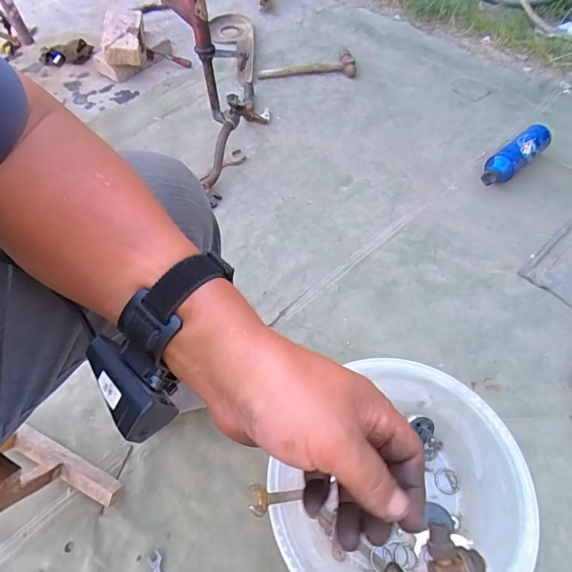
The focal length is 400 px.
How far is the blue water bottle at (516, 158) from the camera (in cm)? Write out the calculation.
Edge pixels: (482, 183), (548, 128)
True span across the view ~ 19.5 cm
Apparent span = sqrt((548 - 482)**2 + (183 - 128)**2) = 86 px
Depth = focal length * true span / apparent span = 400 * 19.5 / 86 = 90.7 cm
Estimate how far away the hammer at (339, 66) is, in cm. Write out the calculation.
Edge pixels: (257, 72), (356, 70)
True span across the view ~ 30.5 cm
Apparent span = sqrt((356 - 257)**2 + (72 - 70)**2) = 99 px
Depth = focal length * true span / apparent span = 400 * 30.5 / 99 = 123.2 cm
